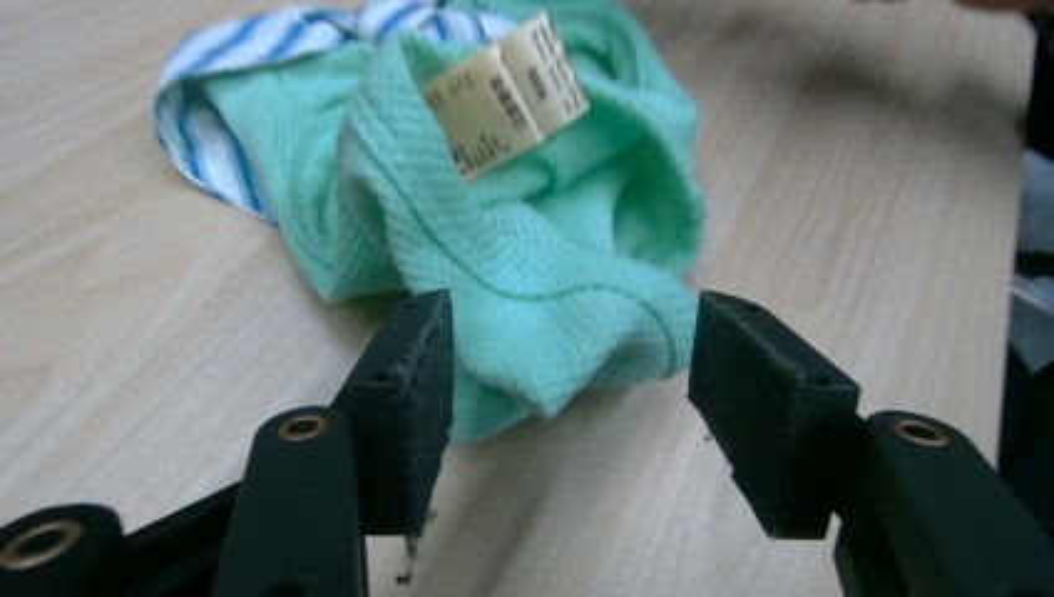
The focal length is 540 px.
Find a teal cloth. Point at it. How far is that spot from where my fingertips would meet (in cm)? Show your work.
Where the fingertips would meet: at (576, 329), depth ≈ 11.2 cm
Teal cloth: at (371, 185), depth ≈ 10.4 cm
Forward = object depth − fingertip depth = 10.4 − 11.2 = -0.8 cm
Right of the fingertips ≈ -4.0 cm
Down from the fingertips ≈ -2.8 cm
Straight-line distance = √(forward² + right² + down²) = √((-0.8)² + (-4.0)² + (-2.8)²) = 4.9 cm
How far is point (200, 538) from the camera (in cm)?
6.0
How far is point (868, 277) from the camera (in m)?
0.198
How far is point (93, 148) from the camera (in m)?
0.165
